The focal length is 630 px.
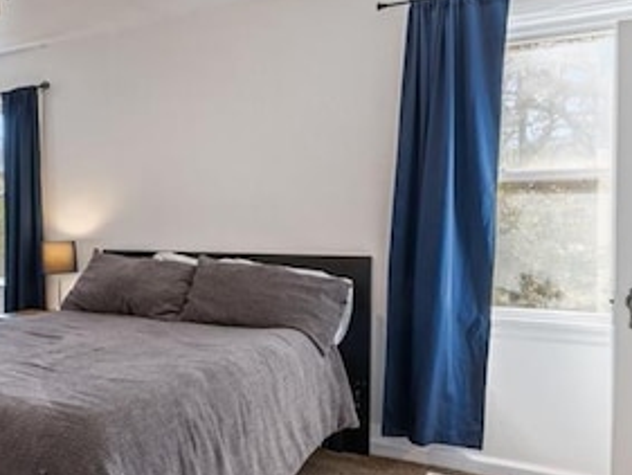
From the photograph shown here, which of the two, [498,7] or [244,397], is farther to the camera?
[498,7]

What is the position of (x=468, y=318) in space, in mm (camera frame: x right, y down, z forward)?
(674, 377, 3271)

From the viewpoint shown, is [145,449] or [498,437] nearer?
[145,449]

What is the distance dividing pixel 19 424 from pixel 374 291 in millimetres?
2241

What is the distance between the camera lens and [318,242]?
3.58 metres

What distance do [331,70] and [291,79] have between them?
23 cm

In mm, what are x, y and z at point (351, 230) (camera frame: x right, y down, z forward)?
(156, -41, 3522)

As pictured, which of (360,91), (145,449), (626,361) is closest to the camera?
(145,449)

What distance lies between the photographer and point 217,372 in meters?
2.12

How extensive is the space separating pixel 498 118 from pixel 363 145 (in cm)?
65

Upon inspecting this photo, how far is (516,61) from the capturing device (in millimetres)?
3380

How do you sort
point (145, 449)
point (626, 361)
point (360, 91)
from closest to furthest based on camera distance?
point (145, 449)
point (626, 361)
point (360, 91)

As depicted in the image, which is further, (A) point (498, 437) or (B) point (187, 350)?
(A) point (498, 437)

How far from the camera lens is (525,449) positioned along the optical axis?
332 cm

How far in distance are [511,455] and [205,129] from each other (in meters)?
2.34

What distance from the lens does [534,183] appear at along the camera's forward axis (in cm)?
336

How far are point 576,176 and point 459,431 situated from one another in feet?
4.28

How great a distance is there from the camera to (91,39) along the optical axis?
13.5 feet

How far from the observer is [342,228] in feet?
11.6

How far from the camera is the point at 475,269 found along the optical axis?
10.7 feet

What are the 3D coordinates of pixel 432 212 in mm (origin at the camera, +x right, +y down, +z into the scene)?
(514, -124, 3232)

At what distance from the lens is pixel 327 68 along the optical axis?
356 centimetres

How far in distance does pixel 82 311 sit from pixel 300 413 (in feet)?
4.58
